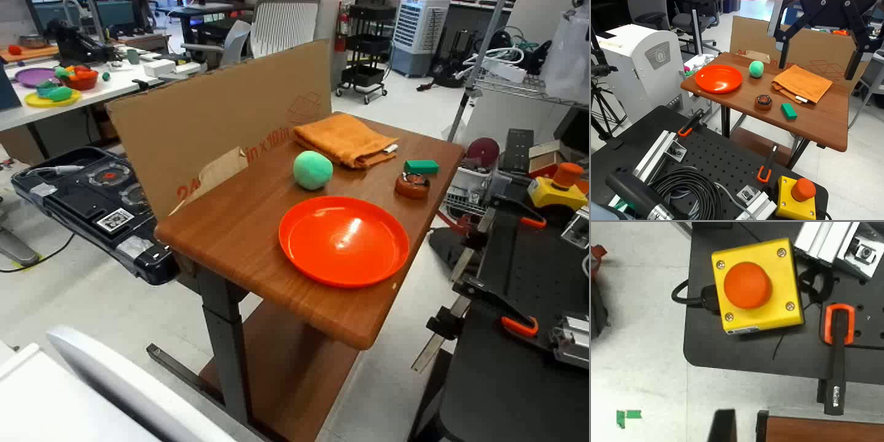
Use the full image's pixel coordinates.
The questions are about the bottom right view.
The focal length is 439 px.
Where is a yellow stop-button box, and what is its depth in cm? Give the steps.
Position in the image: (757, 287)
Edges: (750, 245), (764, 330)
Size in pixels = √((764 − 750)² + (330 − 245)²) = 86 px
Actual size ≈ 8.1 cm
Distance = focal length × actual size / size in pixels = 439 × 8.1 / 86 = 41.3 cm
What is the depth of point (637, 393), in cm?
127.7
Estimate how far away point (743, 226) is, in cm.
46.3
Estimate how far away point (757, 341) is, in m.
0.47
